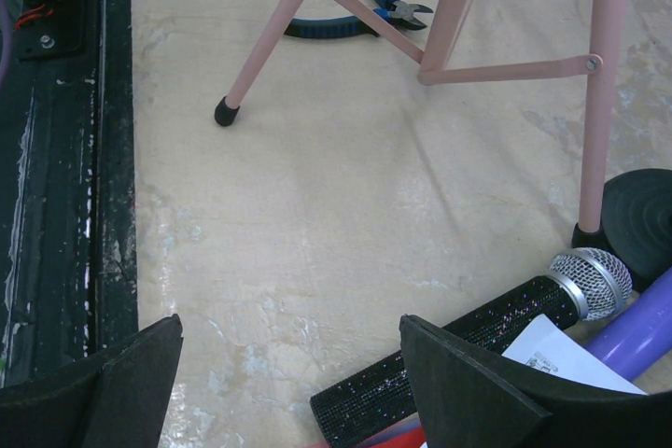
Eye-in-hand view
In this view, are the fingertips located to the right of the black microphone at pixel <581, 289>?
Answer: No
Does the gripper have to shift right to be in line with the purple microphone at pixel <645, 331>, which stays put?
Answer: Yes
